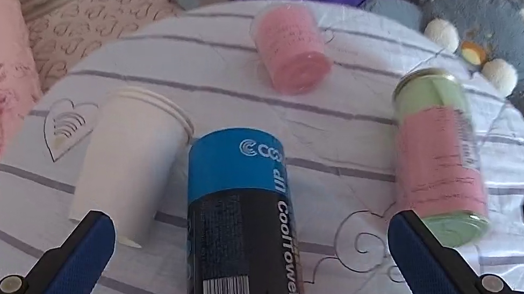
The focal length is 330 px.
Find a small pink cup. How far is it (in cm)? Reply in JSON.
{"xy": [287, 37], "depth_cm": 27.6}
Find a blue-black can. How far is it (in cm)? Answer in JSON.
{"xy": [243, 245], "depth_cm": 15.5}
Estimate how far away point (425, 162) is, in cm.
19.3
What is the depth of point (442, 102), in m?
0.21
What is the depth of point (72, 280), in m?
0.07
